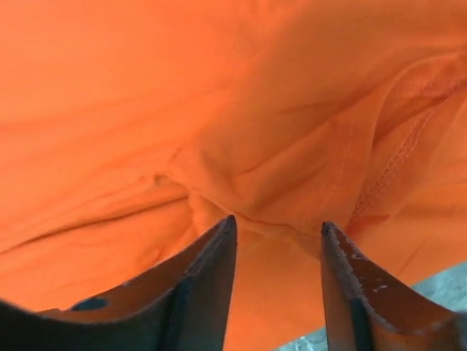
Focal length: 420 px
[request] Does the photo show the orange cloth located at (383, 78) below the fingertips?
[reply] No
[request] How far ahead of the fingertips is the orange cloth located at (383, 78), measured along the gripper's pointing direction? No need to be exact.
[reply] Approx. 7 centimetres
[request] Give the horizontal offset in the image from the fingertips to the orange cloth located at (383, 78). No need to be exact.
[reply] Right 4 centimetres
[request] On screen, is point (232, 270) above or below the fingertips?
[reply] Below
